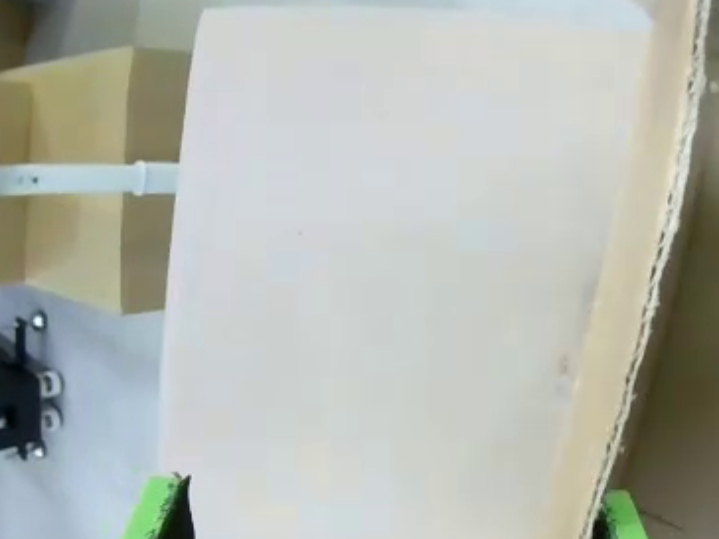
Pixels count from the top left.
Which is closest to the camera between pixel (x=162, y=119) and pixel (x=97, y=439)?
Pixel (x=162, y=119)
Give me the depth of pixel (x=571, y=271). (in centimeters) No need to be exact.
35cm
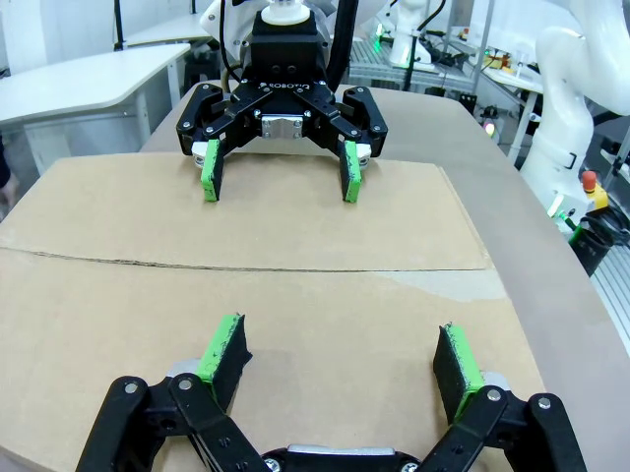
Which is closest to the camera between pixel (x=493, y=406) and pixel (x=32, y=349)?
Pixel (x=493, y=406)
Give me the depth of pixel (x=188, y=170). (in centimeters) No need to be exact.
25cm
